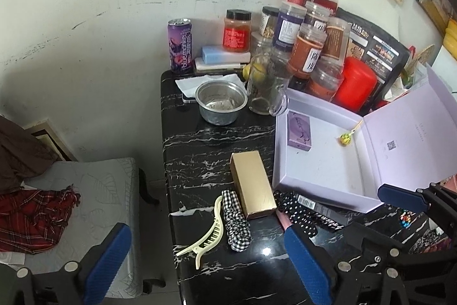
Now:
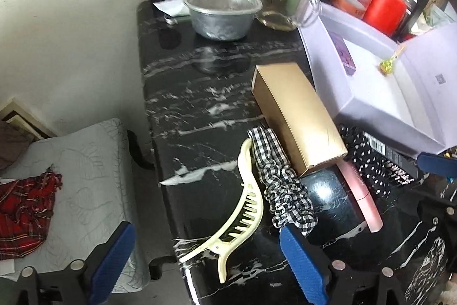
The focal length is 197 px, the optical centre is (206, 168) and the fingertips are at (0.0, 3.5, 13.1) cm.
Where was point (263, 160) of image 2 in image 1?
[226, 208]
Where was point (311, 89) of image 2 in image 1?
[262, 168]
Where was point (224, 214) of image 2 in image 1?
[202, 234]
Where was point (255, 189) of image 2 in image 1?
[220, 223]
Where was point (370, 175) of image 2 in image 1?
[297, 221]
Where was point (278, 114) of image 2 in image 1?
[238, 183]
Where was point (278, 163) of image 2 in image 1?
[235, 210]
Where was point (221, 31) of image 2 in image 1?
[217, 120]
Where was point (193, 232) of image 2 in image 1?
[184, 243]
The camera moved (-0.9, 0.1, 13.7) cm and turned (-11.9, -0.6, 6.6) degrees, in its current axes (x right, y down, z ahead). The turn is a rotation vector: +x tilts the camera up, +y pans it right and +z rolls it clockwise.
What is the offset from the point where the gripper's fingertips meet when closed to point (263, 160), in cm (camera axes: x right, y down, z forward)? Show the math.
Same point in image 1: (226, 208)
Lens distortion: small
Without the rotation = (226, 208) rotated by (11.9, 0.6, -6.6) degrees = (230, 164)
Parallax in x = 230 - 263 = -33 px
Pixels from centre = 230 - 206 = 24 px
Depth = (focal length * move right - pixels from centre * move ahead) / parallax = (197 * (-0.9) - 24 * 13.7) / (-33) = (-177.3 - 328.8) / (-33) = -506.1 / (-33) = 15.3 cm
Right of the camera ~ 4.6 cm
Down from the camera ~ -0.6 cm
Offset = (right, down, depth) - fingertips = (4.6, -0.6, 15.3) - (0.0, 3.5, 13.1) = (4.6, -4.1, 2.2) cm
Between the fingers? no
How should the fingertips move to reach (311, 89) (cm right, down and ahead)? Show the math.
Same point in image 1: (262, 168)
Lens distortion: too large to triangulate
Estimated depth ~ 14.6 cm
Right of the camera ~ 9.3 cm
Down from the camera ~ -7.0 cm
Offset = (right, down, depth) - fingertips = (9.3, -7.0, 14.6) - (0.0, 3.5, 13.1) = (9.3, -10.5, 1.5) cm
Between the fingers? no
